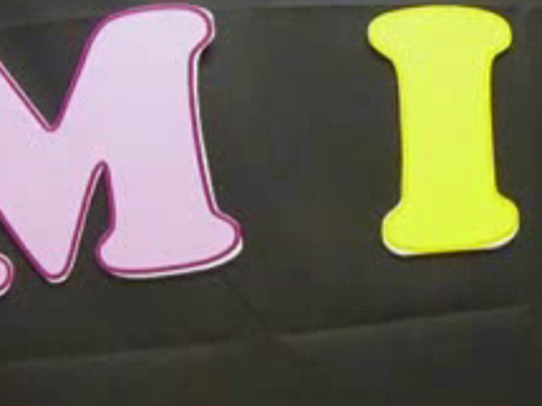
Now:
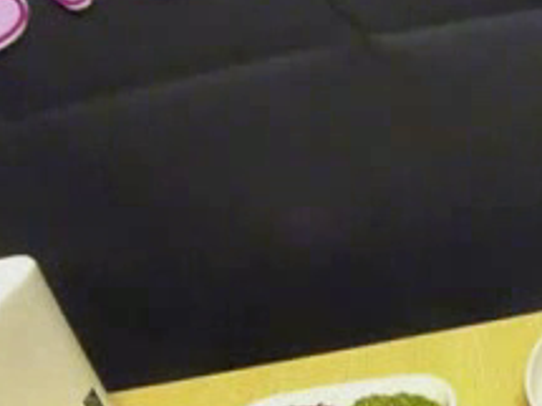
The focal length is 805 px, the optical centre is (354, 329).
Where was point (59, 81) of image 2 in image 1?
[25, 334]
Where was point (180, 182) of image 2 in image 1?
out of view
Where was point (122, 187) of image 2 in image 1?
out of view
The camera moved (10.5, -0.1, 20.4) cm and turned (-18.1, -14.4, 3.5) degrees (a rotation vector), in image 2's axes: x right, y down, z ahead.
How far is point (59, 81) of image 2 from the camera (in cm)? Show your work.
In image 1: (25, 334)
Lens distortion: too large to triangulate
Depth by eye ~ 60.6 cm
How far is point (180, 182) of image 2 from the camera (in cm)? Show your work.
In image 1: out of view, so can't triangulate
Depth by eye ~ 65.3 cm
